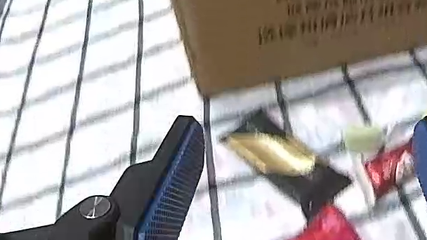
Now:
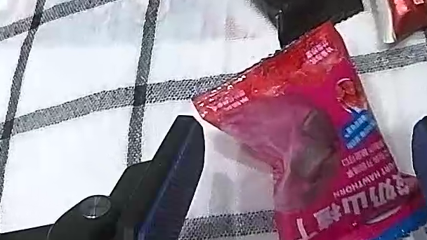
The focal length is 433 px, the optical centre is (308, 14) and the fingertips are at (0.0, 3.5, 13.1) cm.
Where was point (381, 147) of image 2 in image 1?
out of view
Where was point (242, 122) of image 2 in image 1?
out of view
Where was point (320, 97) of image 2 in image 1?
out of view
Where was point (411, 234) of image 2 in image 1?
out of view
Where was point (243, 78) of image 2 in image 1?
out of view
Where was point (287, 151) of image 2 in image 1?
out of view
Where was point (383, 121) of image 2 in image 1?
out of view
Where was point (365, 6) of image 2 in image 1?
[353, 181]
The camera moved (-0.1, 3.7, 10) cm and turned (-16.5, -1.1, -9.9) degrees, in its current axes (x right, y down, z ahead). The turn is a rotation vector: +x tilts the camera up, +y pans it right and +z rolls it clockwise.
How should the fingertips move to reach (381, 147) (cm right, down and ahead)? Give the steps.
Match in image 1: out of view, so can't triangulate
Depth by eye ≈ 12.8 cm
Right of the camera ≈ 2.3 cm
Down from the camera ≈ 4.1 cm
Offset = (right, down, depth) - fingertips = (2.3, 4.1, 12.8) - (0.0, 3.5, 13.1) = (2.3, 0.6, -0.3) cm
If I closed now, would that point be between the fingertips? maybe
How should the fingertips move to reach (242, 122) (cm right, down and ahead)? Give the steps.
Match in image 1: out of view, so can't triangulate
Depth by eye ≈ 13.2 cm
Right of the camera = (x - centre x) · depth / focal length = (242 - 308) · 13.2 / 433 = -2.0 cm
Down from the camera = (y - centre y) · depth / focal length = (122 - 14) · 13.2 / 433 = 3.3 cm
Offset = (right, down, depth) - fingertips = (-2.0, 3.3, 13.2) - (0.0, 3.5, 13.1) = (-2.0, -0.2, 0.1) cm
If I closed now, would that point be between the fingertips? maybe
